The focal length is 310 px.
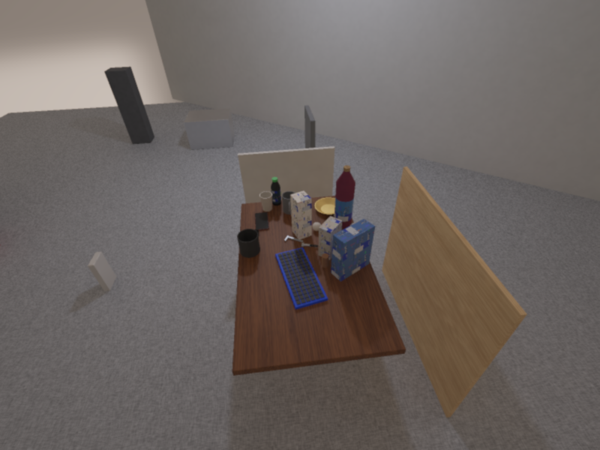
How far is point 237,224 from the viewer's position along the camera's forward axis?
2648mm

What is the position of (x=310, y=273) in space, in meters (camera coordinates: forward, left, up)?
(1.259, -0.045, -0.199)

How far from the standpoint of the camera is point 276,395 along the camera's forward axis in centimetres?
155.8

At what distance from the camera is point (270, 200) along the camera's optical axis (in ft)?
5.20

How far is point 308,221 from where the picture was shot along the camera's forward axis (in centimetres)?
140.6

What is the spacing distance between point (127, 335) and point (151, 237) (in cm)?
92.0

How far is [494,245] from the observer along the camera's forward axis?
2.37 meters

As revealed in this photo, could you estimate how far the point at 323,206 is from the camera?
1.64 meters

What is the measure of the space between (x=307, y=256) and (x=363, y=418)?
2.772 feet

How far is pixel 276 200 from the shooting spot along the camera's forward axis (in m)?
1.64

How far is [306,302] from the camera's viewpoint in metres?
1.15

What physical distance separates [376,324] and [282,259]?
1.533ft

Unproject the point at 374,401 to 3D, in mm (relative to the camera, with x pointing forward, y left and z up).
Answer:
(1524, -371, -879)

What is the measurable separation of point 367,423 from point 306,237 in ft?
3.04

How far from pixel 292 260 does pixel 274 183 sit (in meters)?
0.47

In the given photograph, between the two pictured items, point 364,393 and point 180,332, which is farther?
point 180,332

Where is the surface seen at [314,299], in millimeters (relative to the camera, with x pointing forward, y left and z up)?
(1157, -55, -282)

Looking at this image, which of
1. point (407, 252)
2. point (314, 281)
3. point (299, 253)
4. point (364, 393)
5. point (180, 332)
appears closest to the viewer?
point (314, 281)

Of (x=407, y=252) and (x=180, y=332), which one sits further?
(x=180, y=332)

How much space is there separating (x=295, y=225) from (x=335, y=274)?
31.6 centimetres

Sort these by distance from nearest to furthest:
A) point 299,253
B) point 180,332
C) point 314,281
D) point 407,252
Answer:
point 314,281
point 299,253
point 407,252
point 180,332

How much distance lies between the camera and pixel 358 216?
269.6cm
